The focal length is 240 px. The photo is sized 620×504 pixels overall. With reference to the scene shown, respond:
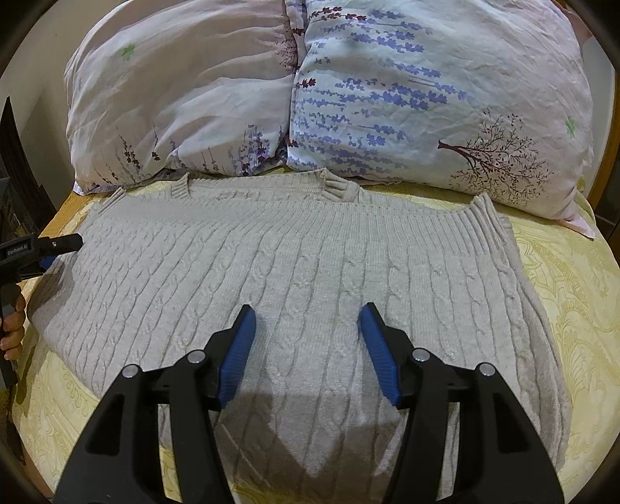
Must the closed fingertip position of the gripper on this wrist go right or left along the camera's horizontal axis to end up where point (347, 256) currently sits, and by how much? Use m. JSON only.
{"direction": "right", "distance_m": 0.023}

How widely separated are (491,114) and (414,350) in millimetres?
211

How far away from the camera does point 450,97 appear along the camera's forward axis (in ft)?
0.48

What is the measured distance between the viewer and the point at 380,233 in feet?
0.55

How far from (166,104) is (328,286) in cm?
29.1

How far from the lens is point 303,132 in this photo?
0.21m

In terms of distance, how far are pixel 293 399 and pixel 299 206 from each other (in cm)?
15.7

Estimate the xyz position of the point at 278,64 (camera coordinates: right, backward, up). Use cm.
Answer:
(-3.5, -20.2, 21.1)

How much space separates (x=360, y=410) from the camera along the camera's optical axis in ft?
0.29

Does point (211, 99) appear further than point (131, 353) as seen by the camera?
Yes

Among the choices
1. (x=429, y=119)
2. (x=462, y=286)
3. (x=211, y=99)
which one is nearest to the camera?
(x=462, y=286)

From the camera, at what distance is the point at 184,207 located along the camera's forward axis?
219 millimetres

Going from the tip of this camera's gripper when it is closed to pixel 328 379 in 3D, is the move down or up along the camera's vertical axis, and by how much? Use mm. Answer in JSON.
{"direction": "down", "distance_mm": 22}

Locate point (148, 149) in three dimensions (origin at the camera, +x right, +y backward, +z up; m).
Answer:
(-0.226, -0.255, 0.146)

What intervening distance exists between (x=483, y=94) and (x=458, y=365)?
0.21 metres

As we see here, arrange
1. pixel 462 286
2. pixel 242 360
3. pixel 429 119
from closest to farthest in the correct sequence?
pixel 242 360 → pixel 462 286 → pixel 429 119

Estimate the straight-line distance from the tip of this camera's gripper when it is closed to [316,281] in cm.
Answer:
2.2

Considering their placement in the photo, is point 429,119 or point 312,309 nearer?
point 312,309

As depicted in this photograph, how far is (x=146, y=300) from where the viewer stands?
0.422 feet

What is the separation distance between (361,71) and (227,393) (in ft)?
0.79

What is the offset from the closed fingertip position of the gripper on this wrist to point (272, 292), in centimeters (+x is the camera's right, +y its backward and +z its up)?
(-2.3, -0.6, 1.4)

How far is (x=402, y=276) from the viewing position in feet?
0.45

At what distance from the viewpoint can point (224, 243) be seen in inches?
6.53

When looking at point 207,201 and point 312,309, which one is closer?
point 312,309

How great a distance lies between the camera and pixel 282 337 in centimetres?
11.5

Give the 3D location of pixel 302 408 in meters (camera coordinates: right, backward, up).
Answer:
(-0.003, -0.091, -0.070)

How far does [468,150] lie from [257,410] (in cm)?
25.2
